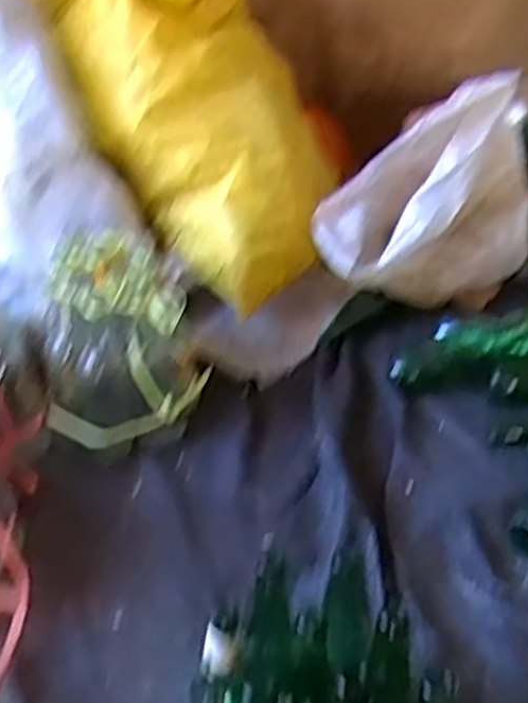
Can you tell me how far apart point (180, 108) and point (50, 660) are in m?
0.823

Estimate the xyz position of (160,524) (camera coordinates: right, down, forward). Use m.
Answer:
(-0.135, 0.224, 1.074)

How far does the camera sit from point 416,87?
211.8 cm

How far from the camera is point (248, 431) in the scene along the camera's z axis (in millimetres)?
1216

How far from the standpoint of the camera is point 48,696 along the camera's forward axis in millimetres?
895

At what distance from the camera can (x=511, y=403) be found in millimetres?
1269

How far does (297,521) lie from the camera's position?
108.7cm

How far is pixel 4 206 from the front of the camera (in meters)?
1.264

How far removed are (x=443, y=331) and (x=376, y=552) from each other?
43.5 centimetres

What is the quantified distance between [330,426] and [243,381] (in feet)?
0.639

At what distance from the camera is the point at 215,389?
4.065ft

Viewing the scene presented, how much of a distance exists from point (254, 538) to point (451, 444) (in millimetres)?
334

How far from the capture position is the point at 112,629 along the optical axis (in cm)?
97.6

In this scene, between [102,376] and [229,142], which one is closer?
[102,376]

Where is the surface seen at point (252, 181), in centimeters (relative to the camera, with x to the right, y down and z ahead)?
(-1.8, -27.1, 130.2)

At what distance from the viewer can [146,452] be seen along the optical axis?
1.191 m

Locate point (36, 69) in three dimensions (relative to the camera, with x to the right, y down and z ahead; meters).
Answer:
(-0.340, -0.422, 1.198)

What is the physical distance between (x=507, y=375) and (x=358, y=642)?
59.4 centimetres

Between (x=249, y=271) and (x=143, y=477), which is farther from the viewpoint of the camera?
(x=249, y=271)

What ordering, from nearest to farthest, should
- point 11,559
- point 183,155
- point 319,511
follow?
point 11,559
point 319,511
point 183,155

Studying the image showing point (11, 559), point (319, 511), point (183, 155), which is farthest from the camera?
point (183, 155)

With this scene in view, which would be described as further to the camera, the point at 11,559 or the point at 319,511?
the point at 319,511

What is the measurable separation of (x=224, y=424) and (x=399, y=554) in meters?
0.313
